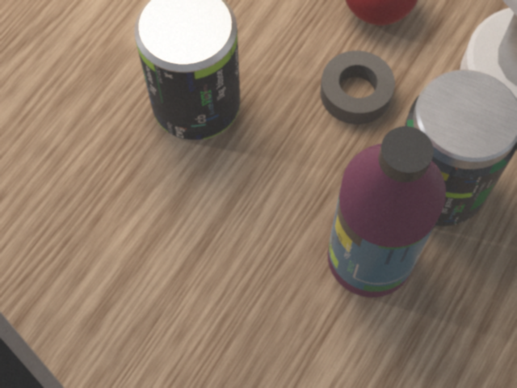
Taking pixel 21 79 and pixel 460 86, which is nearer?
pixel 460 86

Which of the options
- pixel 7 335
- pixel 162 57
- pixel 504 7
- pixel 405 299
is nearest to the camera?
pixel 7 335

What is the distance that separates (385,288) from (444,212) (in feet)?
0.24

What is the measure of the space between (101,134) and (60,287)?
0.437ft

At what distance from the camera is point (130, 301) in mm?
613

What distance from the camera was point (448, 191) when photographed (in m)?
0.58

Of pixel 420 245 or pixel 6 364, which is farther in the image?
pixel 420 245

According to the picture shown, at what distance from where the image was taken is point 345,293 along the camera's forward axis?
2.018ft

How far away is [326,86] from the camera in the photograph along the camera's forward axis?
669 millimetres

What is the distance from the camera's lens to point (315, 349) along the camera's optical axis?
598mm

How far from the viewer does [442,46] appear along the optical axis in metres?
0.71

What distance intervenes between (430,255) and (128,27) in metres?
0.33

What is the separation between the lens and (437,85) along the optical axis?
0.56m

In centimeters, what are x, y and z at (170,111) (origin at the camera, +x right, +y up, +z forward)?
(-6.8, 6.4, 62.9)

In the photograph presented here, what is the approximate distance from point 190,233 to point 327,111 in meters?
0.15

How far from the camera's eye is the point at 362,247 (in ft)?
1.75

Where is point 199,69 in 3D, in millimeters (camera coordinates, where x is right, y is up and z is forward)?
(-41, 88, 574)
